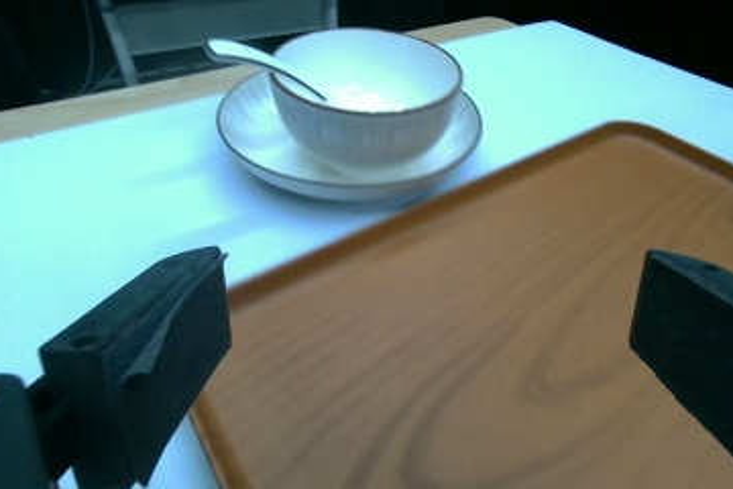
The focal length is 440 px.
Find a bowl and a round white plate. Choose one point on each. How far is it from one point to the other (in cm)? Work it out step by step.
Bowl: at (385, 76), depth ≈ 30.5 cm
Round white plate: at (253, 133), depth ≈ 31.5 cm
Offset across the image ≈ 10.1 cm
Depth offset = 31.5 − 30.5 = 1.0 cm
Total distance = √(offset across the image² + depth offset²) = √(10.1² + 1.0²) = 10.1 cm
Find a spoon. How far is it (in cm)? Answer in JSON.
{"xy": [227, 51], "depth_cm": 22.7}
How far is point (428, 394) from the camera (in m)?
0.190
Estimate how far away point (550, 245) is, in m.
0.261
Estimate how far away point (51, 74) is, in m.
1.397
